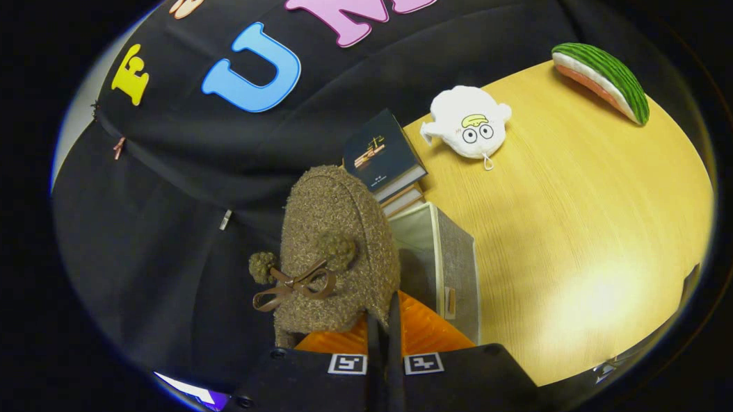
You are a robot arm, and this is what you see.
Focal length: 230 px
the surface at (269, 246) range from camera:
1.069 m
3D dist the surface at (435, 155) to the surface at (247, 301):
1.022 m
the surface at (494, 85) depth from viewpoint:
0.503 m
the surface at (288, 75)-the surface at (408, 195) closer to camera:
The surface at (408, 195)
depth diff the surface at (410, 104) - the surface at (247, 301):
-0.178 m
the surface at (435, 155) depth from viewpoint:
0.521 m
